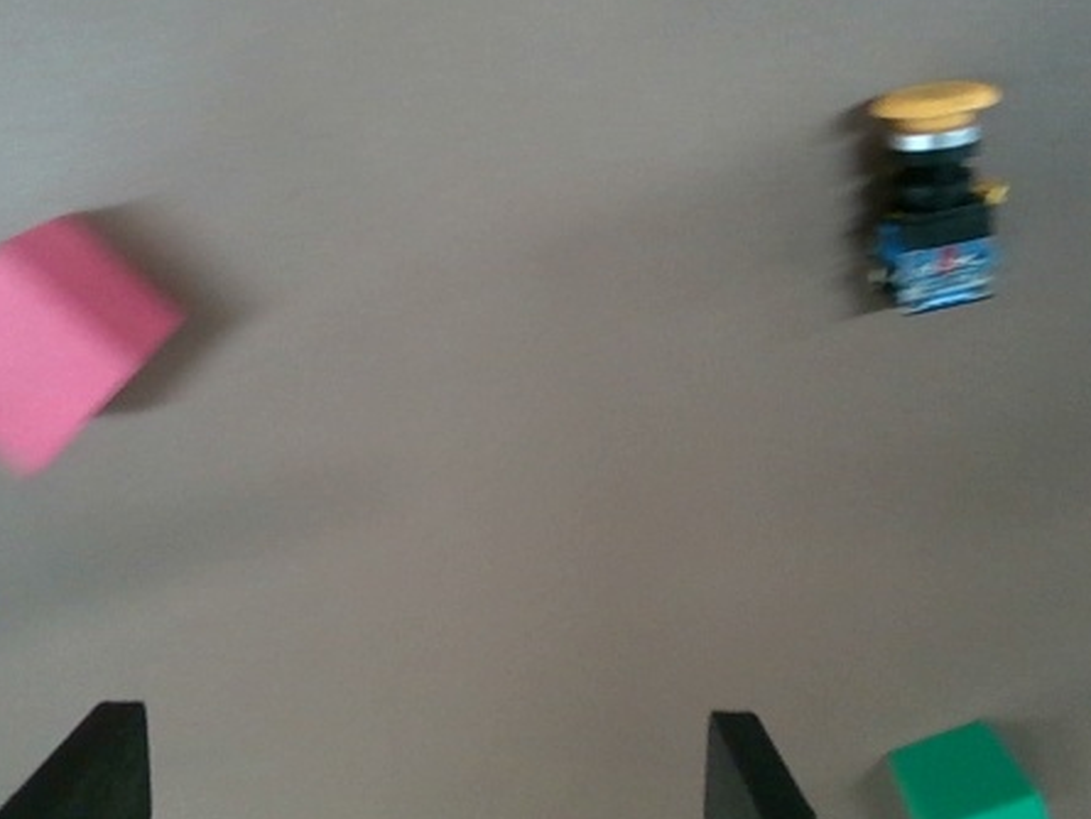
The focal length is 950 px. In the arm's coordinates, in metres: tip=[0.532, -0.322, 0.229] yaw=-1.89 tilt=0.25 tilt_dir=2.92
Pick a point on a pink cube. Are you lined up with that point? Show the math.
Pink cube: pixel (47, 324)
Going straight down, the gripper lands at: (447, 371)
Error right in the image ≈ -0.132 m
Error up in the image ≈ 0.036 m
Image right, in the arm's axes = (cos(yaw), sin(yaw)) = (cos(-1.89), sin(-1.89)) = (-0.314, -0.949)
Image up, in the arm's axes = (-sin(yaw), cos(yaw)) = (0.949, -0.314)
Move = error right * image right + error up * image up = -0.132 * (-0.314, -0.949) + 0.036 * (0.949, -0.314) = (0.076, 0.114) m
Target = tip + move = (0.532, -0.322) + (0.076, 0.114) = (0.608, -0.208) m
Length of the move = sqrt(0.076^2 + 0.114^2) = 0.137 m
Lined up (within 0.02 m)? 0.137 >= 0.02, so no
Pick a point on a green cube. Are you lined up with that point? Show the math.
Green cube: pixel (979, 810)
Going straight down, the gripper lands at: (447, 371)
Error right in the image ≈ 0.227 m
Error up in the image ≈ -0.196 m
Image right, in the arm's axes = (cos(yaw), sin(yaw)) = (cos(-1.89), sin(-1.89)) = (-0.314, -0.949)
Image up, in the arm's axes = (-sin(yaw), cos(yaw)) = (0.949, -0.314)
Move = error right * image right + error up * image up = 0.227 * (-0.314, -0.949) + (-0.196) * (0.949, -0.314) = (-0.257, -0.154) m
Target = tip + move = (0.532, -0.322) + (-0.257, -0.154) = (0.275, -0.476) m
Length of the move = sqrt((-0.257)^2 + (-0.154)^2) = 0.300 m
Lined up (within 0.02 m)? 0.300 >= 0.02, so no
